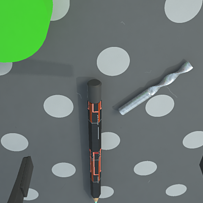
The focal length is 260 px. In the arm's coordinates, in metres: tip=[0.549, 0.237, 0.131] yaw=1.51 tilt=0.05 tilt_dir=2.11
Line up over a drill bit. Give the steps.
Drill bit: at (153, 89)
Spot straight below the gripper: (107, 85)
Offset right in the image: about 0.032 m
Offset up in the image: about -0.001 m
Image right, in the arm's axes = (cos(yaw), sin(yaw)) = (cos(1.51), sin(1.51)) = (0.061, 0.998)
Image up, in the arm's axes = (-sin(yaw), cos(yaw)) = (-0.998, 0.061)
Move = offset right * image right + offset up * image up = 0.032 * (0.061, 0.998) + (-0.001) * (-0.998, 0.061) = (0.003, 0.032) m
New position = tip + move = (0.549, 0.237) + (0.003, 0.032) = (0.552, 0.269) m
Length of the move = sqrt(0.003^2 + 0.032^2) = 0.032 m
Lined up before moving (within 0.02 m)? 0.032 >= 0.02, so no
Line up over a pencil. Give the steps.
Pencil: at (95, 135)
Spot straight below the gripper: (107, 85)
Offset right in the image: about -0.010 m
Offset up in the image: about -0.040 m
Image right, in the arm's axes = (cos(yaw), sin(yaw)) = (cos(1.51), sin(1.51)) = (0.061, 0.998)
Image up, in the arm's axes = (-sin(yaw), cos(yaw)) = (-0.998, 0.061)
Move = offset right * image right + offset up * image up = -0.010 * (0.061, 0.998) + (-0.040) * (-0.998, 0.061) = (0.039, -0.012) m
New position = tip + move = (0.549, 0.237) + (0.039, -0.012) = (0.588, 0.225) m
Length of the move = sqrt(0.039^2 + (-0.012)^2) = 0.041 m
Lined up before moving (within 0.02 m)? 0.041 >= 0.02, so no
